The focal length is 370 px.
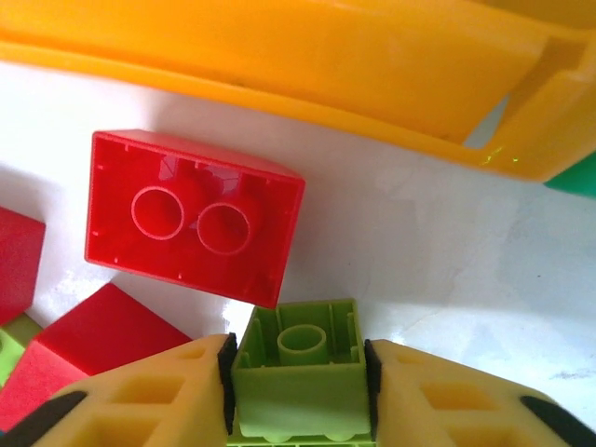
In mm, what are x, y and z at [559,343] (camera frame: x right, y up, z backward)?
(79, -36, -109)

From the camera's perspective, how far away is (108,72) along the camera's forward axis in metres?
0.067

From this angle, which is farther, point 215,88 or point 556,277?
point 556,277

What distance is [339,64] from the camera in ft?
0.186

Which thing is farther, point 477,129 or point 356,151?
point 356,151

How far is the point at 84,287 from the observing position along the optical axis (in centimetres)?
11.7

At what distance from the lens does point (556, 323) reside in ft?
0.352

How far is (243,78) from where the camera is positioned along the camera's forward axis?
6.3cm

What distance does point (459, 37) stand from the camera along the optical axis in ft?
0.162

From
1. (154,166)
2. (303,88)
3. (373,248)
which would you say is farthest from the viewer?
(373,248)

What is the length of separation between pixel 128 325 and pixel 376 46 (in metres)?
0.099

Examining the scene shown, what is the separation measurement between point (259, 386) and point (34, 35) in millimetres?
83

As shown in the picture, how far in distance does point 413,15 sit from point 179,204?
0.194 feet

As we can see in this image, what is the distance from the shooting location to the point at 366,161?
9.9 cm

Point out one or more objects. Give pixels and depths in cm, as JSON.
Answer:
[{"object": "upturned red lego", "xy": [191, 218], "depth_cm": 8.5}, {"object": "small lime green lego", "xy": [300, 377], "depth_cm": 8.3}, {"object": "orange-yellow bin wall", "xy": [308, 65], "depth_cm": 5.8}]

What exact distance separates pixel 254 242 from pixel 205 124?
0.038m

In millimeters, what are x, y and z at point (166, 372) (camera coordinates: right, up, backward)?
(-25, -29, -71)

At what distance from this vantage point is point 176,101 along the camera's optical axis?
9.9cm
